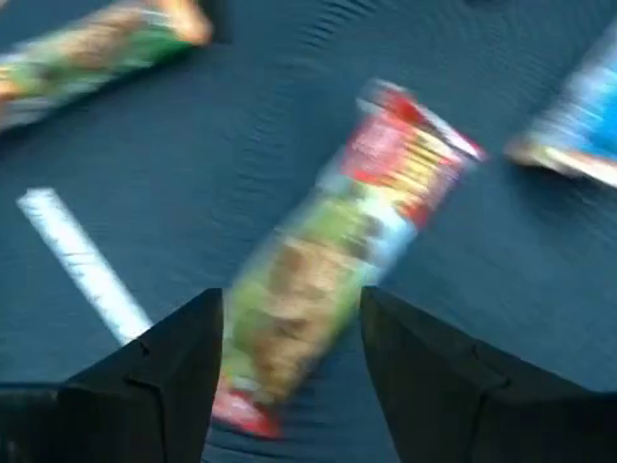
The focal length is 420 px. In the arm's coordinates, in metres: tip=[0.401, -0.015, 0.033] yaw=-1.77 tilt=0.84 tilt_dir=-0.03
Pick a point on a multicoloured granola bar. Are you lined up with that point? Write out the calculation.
Multicoloured granola bar: pixel (342, 257)
Going straight down, the gripper lands at: (302, 329)
Error right in the image ≈ 0.015 m
Error up in the image ≈ 0.021 m
Image right, in the arm's axes = (cos(yaw), sin(yaw)) = (cos(-1.77), sin(-1.77)) = (-0.198, -0.980)
Image up, in the arm's axes = (-sin(yaw), cos(yaw)) = (0.980, -0.198)
Move = error right × image right + error up × image up = 0.015 × (-0.198, -0.980) + 0.021 × (0.980, -0.198) = (0.018, -0.019) m
Target = tip + move = (0.401, -0.015) + (0.018, -0.019) = (0.419, -0.034) m
Distance to move = √(0.018² + (-0.019)²) = 0.026 m
Lined up (within 0.02 m)? 0.026 ≥ 0.02, so no
